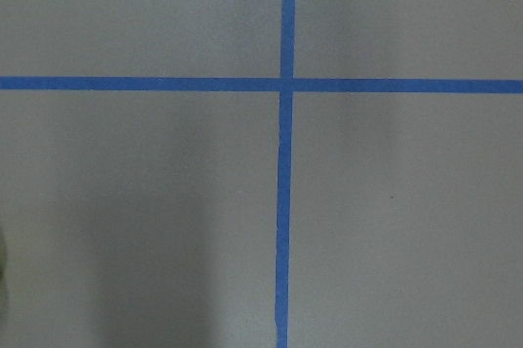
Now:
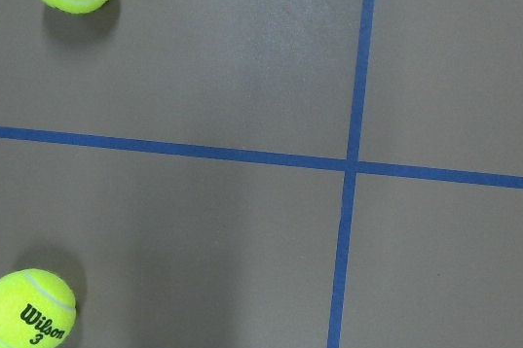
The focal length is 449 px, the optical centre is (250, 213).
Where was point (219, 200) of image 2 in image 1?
[143, 137]
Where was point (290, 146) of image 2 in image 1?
[217, 68]
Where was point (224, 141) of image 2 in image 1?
[142, 69]
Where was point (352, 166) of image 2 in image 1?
[287, 85]
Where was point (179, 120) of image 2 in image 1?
[88, 49]
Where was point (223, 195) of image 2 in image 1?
[146, 131]
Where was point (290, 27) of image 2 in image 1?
out of view
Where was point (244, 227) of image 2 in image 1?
[174, 165]
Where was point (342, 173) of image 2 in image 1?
[277, 93]
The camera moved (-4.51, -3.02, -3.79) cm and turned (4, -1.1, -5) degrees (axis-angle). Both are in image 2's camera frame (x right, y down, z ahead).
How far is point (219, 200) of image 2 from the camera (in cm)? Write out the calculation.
In image 1: (143, 137)
Lens distortion: small
Without the rotation = (143, 137) rotated by (-4, 1.1, 5) degrees = (159, 161)
Parallax in x = 159 - 219 = -60 px
Pixels from centre = 159 - 250 = -91 px
Depth = (focal length * move right - pixels from centre * move ahead) / parallax = (449 * (-4.51) - (-91) * (-3.79)) / (-60) = (-2024.99 - 344.89) / (-60) = -2369.88 / (-60) = 39.5 cm
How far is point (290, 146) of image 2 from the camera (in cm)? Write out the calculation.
In image 1: (217, 68)
Lens distortion: small
Without the rotation = (217, 68) rotated by (-4, 1.1, 5) degrees = (237, 100)
Parallax in x = 237 - 290 = -53 px
Pixels from centre = 237 - 250 = -13 px
Depth = (focal length * move right - pixels from centre * move ahead) / parallax = (449 * (-4.51) - (-13) * (-3.79)) / (-53) = (-2024.99 - 49.27) / (-53) = -2074.26 / (-53) = 39.1 cm
